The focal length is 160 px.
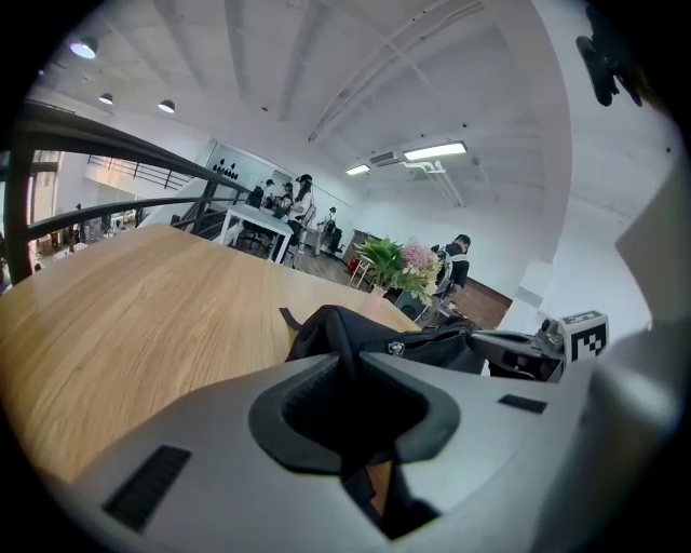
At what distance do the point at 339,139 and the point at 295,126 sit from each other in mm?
1686

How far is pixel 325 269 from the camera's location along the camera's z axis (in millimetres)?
4191

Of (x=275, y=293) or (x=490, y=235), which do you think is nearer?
(x=275, y=293)

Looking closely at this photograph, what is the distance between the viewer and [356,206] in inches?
230.66

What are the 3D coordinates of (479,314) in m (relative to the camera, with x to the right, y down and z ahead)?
(2.272, 0.674, 2.270)

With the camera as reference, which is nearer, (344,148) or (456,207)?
(456,207)

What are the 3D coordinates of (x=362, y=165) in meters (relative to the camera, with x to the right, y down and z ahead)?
(0.428, -2.868, 3.791)

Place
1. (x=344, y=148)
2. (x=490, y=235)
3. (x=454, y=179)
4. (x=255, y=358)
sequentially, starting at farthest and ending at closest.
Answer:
(x=344, y=148) > (x=454, y=179) > (x=490, y=235) > (x=255, y=358)

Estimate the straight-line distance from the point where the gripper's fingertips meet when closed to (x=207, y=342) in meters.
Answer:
0.233

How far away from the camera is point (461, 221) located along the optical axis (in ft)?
9.362

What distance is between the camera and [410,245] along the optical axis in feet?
1.350

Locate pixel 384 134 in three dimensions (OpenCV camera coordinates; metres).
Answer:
(0.856, -3.093, 2.872)

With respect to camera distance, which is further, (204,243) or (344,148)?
(344,148)

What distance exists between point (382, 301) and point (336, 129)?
478.7 cm

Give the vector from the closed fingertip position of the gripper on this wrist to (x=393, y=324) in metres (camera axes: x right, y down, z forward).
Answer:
(0.187, 0.149, 0.526)

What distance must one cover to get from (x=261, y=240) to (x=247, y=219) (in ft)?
7.082

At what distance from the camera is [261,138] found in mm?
3929

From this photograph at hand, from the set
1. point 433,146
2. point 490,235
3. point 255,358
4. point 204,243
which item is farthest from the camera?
point 490,235

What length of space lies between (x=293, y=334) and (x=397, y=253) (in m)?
0.326

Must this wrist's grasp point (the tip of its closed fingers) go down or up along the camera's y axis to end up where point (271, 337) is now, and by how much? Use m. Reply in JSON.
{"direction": "down", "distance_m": 0.063}

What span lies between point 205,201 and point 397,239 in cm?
402.8

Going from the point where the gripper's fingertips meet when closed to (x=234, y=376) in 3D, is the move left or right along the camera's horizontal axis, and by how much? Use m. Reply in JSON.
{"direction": "left", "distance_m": 0.156}

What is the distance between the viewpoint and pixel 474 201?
265.6cm

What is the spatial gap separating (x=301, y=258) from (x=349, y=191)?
3.318m

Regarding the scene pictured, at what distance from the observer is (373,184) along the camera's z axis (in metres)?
5.358

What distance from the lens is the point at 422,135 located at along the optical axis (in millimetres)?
2340

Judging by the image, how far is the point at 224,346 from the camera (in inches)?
8.01
